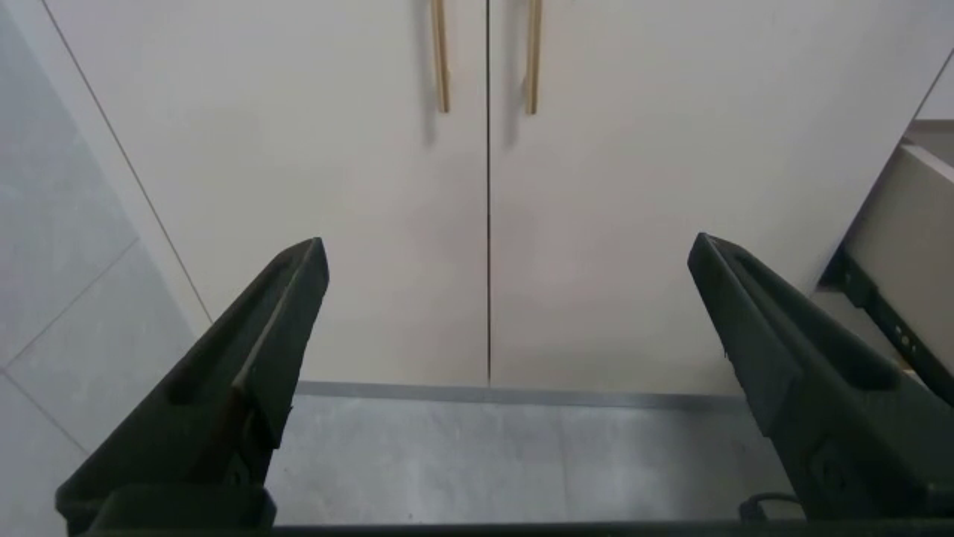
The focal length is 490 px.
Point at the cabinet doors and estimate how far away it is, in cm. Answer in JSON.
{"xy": [596, 223], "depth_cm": 58.2}
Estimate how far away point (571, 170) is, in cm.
53.9
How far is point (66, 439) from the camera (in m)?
0.534
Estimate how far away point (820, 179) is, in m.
0.526
